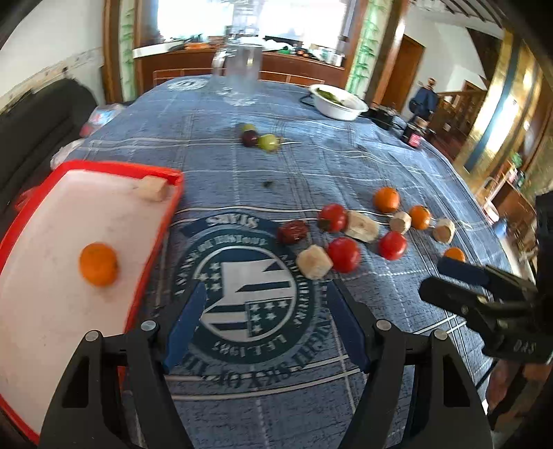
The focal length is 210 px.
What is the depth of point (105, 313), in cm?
11.9
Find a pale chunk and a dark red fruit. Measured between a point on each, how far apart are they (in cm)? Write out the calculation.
Pale chunk: pixel (152, 188), depth ≈ 18.9 cm
Dark red fruit: pixel (292, 232), depth ≈ 18.9 cm
Offset across the image ≈ 14.4 cm
Depth offset = 18.9 - 18.9 = 0.0 cm
Total distance = √(offset across the image² + depth offset²) = √(14.4² + 0.0²) = 14.4 cm
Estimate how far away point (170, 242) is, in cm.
17.6
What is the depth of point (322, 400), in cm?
11.1
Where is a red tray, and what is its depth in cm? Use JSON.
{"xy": [155, 242], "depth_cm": 14.2}
